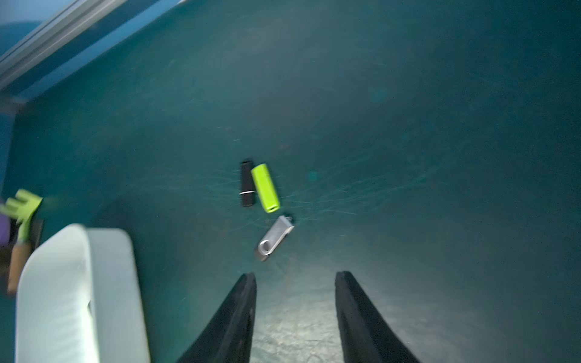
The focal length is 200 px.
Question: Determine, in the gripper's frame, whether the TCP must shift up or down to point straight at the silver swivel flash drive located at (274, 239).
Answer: down

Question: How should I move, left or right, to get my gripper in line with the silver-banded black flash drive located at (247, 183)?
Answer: left

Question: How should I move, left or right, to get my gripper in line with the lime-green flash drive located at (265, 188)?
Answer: left

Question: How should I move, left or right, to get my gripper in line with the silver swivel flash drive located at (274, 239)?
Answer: left

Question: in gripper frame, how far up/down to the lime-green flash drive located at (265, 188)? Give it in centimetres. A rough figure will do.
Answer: down: 5

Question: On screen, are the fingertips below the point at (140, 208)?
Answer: yes

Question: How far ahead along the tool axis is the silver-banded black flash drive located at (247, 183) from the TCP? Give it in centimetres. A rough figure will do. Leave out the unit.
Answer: 18

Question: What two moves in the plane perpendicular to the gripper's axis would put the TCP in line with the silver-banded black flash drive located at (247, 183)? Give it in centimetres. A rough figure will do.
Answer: left: 6, down: 5

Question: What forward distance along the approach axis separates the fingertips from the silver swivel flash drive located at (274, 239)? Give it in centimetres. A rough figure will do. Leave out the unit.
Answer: 13

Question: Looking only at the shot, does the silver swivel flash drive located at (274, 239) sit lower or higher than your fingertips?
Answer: higher

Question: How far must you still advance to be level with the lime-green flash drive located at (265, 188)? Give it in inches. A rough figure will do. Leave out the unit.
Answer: 7

